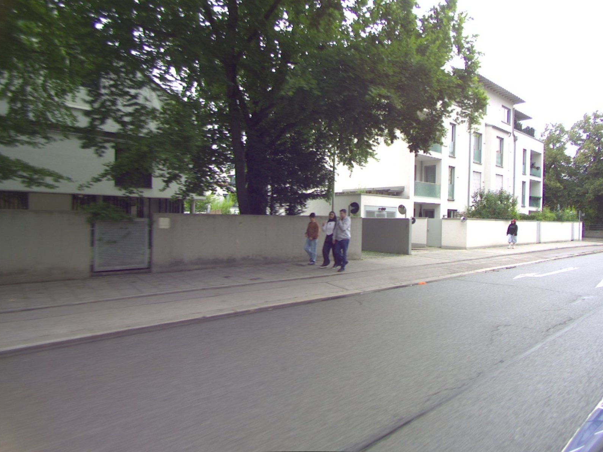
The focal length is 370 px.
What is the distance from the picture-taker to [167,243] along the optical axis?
9.64 m

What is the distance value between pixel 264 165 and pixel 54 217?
5230 mm

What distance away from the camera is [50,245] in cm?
808

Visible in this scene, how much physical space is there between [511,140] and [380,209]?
18443 mm

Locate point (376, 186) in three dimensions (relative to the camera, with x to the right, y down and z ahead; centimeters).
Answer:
(491, -248, 2432)

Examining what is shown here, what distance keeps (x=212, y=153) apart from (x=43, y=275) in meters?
5.17

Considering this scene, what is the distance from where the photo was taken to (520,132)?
3256cm

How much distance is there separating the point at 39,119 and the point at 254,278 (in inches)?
478

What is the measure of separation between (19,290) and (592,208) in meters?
56.0

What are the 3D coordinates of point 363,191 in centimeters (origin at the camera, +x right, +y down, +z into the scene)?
(375, -197, 2238)

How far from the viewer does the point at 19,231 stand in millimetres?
7735

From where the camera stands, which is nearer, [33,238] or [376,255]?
[33,238]

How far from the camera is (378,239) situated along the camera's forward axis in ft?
58.3

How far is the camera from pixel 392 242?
17119 mm

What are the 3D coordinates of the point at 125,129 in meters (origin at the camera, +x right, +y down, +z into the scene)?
(-3.17, -1.67, 6.79)

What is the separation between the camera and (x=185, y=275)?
9.13 meters

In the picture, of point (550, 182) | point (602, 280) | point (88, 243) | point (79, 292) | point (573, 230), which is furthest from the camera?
point (550, 182)

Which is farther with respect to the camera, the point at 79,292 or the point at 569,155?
the point at 569,155

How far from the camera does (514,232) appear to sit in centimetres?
2142

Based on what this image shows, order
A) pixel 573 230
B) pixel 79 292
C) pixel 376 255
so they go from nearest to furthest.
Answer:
pixel 79 292 → pixel 376 255 → pixel 573 230

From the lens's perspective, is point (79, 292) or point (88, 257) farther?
point (88, 257)

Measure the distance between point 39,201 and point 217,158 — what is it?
468 inches

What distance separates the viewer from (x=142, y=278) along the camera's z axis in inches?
338
